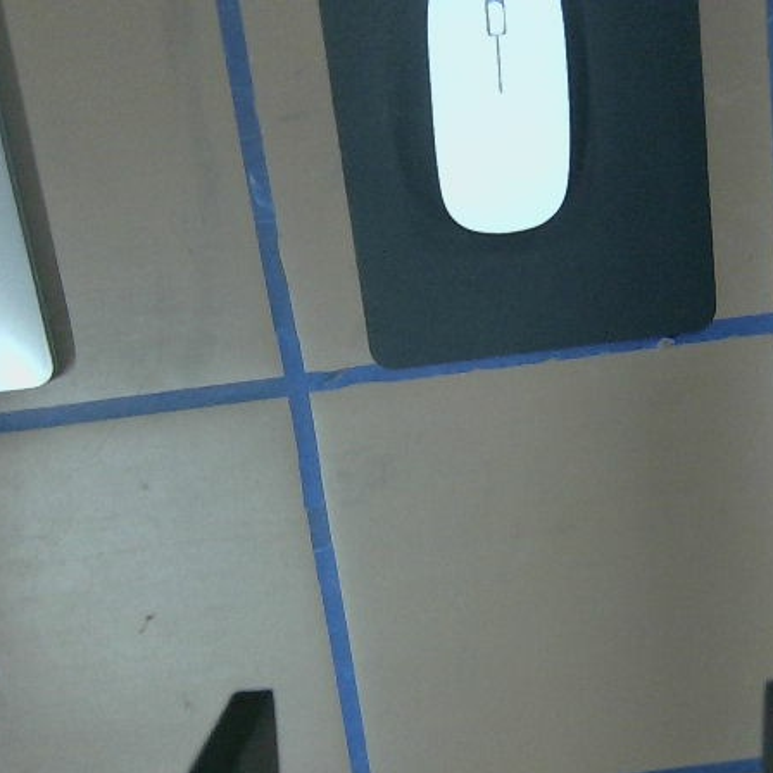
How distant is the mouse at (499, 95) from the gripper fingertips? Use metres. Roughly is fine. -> 0.27
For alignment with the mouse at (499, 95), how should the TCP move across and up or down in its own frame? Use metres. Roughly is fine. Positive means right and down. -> 0.01, -0.17
